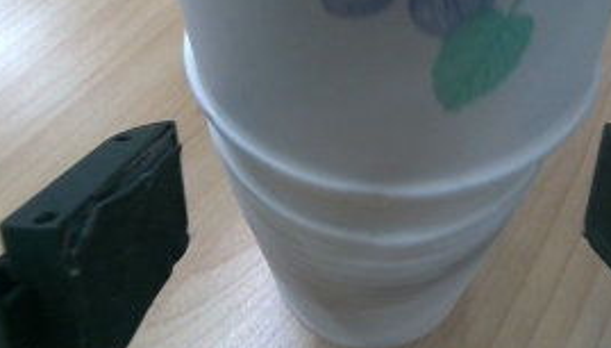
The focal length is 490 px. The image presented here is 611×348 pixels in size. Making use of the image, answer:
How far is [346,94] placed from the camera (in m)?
0.064

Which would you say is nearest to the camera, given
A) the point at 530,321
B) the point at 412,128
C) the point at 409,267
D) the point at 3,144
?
the point at 412,128

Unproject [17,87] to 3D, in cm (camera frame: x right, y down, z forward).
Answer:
(-13.3, -4.0, 24.2)

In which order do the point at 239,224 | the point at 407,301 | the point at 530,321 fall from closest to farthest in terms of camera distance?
the point at 407,301 → the point at 530,321 → the point at 239,224

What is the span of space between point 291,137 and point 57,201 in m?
0.036

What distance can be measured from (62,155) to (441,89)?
0.651 feet

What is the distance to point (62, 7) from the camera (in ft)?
0.874

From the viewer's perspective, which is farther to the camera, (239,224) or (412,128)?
(239,224)

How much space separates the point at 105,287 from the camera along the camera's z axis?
80 mm

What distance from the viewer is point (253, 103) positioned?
7.3 centimetres

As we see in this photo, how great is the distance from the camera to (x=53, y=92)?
0.782 feet

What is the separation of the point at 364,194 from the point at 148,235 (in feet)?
0.133

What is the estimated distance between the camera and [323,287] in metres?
0.117

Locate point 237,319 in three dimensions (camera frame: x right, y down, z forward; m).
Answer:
(-0.023, 0.051, 0.178)

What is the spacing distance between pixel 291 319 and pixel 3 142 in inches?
5.91

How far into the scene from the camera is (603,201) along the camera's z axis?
8.3 centimetres

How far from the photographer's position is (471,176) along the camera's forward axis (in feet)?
0.248

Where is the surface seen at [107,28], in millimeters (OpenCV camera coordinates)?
(-98, -73, 256)

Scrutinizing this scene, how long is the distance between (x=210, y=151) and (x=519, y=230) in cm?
13.0

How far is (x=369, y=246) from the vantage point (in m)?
0.086

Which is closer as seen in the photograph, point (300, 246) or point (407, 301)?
point (300, 246)

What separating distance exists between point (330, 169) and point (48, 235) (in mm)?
40

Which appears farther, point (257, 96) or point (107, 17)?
point (107, 17)
